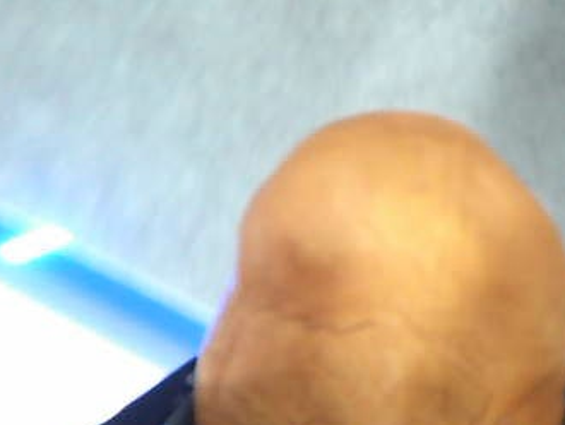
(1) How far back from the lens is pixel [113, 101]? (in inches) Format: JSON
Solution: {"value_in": 9.5}
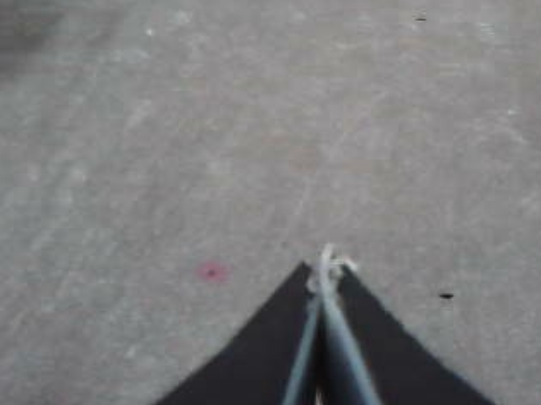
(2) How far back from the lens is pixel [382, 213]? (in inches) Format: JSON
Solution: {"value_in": 13.1}
